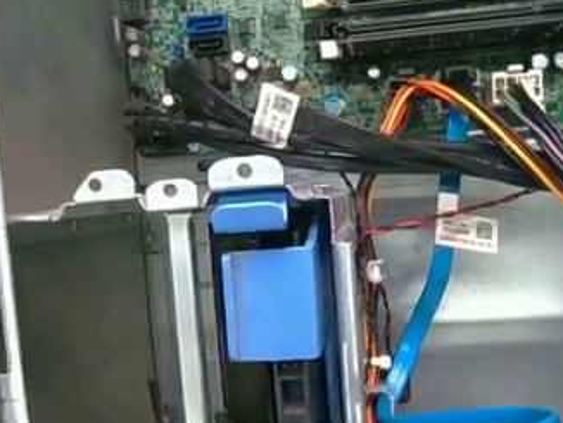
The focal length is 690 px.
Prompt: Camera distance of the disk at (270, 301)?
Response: About 16.0 centimetres.

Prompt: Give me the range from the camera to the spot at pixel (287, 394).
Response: About 16.6 centimetres.

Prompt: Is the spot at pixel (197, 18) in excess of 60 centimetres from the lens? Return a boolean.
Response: False

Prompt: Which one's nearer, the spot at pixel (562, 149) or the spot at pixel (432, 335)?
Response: The nearer one is the spot at pixel (562, 149).

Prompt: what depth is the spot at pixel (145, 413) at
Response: It's about 29.9 centimetres away.

